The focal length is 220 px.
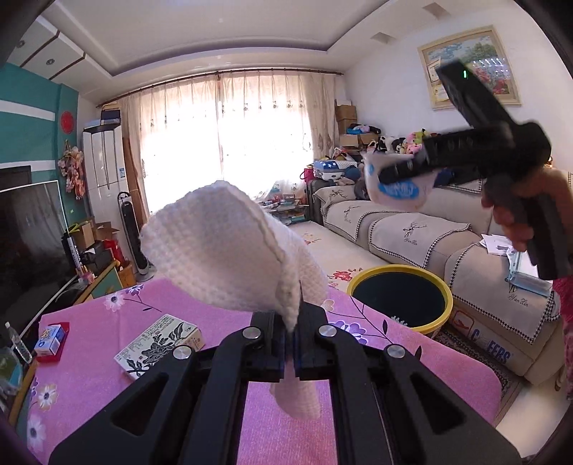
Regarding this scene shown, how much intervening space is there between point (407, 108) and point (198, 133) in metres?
2.477

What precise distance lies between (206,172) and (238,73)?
1.420 m

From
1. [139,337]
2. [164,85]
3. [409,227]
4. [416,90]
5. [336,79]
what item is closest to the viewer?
[139,337]

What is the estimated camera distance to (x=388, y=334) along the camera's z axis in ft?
0.804

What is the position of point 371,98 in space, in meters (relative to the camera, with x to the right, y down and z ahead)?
(1.125, -1.788, 2.292)

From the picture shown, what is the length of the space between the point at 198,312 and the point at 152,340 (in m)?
0.111

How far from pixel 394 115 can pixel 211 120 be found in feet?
7.277

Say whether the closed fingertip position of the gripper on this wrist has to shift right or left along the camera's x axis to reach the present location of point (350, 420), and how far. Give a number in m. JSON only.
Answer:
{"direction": "right", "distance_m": 0.017}

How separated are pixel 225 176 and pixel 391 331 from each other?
2.736 m

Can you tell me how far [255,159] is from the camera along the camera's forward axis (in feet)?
8.902

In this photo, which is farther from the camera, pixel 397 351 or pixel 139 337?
pixel 139 337

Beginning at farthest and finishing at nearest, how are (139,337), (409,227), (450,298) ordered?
(409,227), (450,298), (139,337)

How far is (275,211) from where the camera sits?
264.6cm

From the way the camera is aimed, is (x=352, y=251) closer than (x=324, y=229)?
Yes

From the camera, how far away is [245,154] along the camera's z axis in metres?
2.660

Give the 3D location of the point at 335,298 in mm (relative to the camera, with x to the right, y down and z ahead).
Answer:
(82, 101, 338)

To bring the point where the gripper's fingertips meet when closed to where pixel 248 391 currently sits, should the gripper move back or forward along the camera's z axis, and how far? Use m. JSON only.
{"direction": "forward", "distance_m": 0.060}

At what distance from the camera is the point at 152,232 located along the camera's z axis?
84 millimetres

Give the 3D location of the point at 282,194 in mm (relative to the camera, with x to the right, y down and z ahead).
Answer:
(-28, -557, 2903)

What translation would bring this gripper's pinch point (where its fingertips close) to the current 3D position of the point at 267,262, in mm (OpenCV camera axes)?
(-7, -24, -40)

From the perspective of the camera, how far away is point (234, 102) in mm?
2390

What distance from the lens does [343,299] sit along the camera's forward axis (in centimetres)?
33.4

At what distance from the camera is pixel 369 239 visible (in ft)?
5.155

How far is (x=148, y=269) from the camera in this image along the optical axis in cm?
207.3

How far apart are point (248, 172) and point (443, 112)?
2.376 m

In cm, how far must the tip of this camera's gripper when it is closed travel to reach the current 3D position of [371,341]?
18.4

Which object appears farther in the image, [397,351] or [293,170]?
[293,170]
